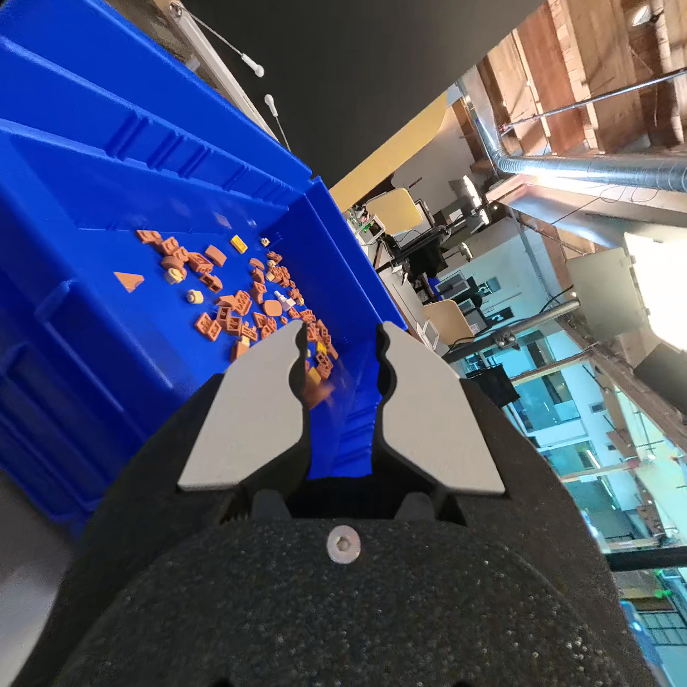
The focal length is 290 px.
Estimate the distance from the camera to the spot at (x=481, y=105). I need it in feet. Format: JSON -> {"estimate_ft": 15.9}
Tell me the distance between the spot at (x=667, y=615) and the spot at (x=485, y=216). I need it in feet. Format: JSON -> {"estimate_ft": 21.8}
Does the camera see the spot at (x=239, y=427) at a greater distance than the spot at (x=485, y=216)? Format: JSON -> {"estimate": false}
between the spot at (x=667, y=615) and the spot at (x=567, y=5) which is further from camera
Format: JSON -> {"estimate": "spot at (x=667, y=615)"}
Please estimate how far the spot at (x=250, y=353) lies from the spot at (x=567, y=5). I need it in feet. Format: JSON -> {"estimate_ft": 15.8}
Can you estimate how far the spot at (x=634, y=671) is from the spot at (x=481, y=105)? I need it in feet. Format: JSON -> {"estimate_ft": 21.9}
